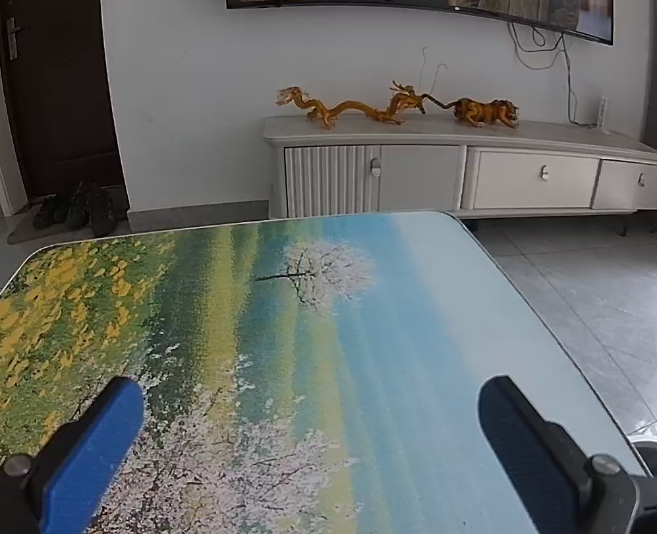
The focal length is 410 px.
### Depth comparison between point (460, 323) and point (567, 460): which is farther?
Point (460, 323)

### How far back from the lens is point (559, 467), in cm?
About 6.4 cm

### What's the straight distance from point (355, 191) over to point (527, 491), in cm?
About 119.7 cm

